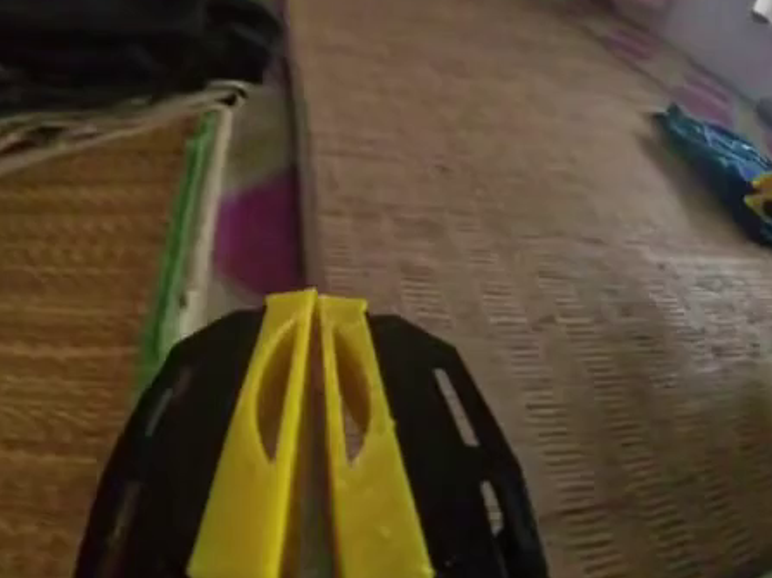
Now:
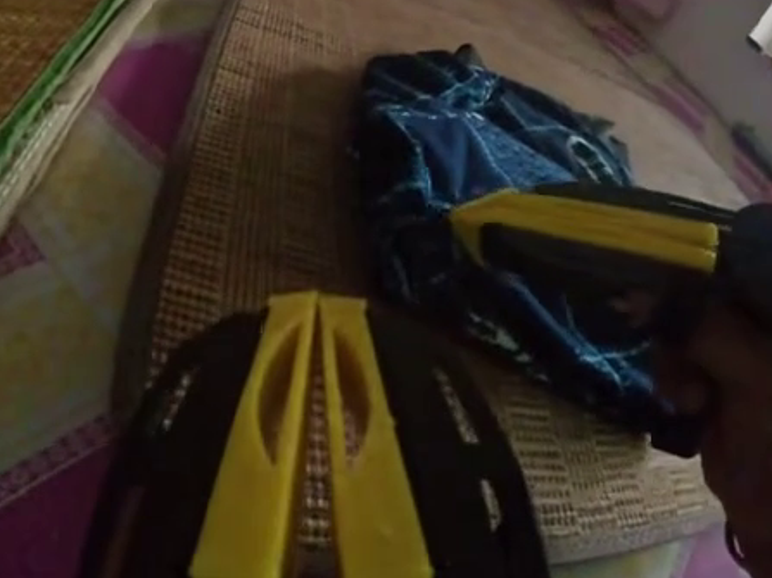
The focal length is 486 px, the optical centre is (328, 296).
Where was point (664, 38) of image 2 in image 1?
[669, 28]
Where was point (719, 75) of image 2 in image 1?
[731, 54]
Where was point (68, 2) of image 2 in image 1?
[151, 167]
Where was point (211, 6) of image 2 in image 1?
[281, 136]
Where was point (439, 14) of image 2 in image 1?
[476, 82]
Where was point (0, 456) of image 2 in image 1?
out of view
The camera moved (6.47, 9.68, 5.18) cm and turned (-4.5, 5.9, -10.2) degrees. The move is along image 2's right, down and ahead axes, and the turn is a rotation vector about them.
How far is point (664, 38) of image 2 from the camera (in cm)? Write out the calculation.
In image 1: (669, 28)
Lens distortion: too large to triangulate
Depth by eye ≈ 171.2 cm
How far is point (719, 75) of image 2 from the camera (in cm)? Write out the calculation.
In image 1: (731, 54)
Lens distortion: too large to triangulate
Depth by eye ≈ 149.5 cm
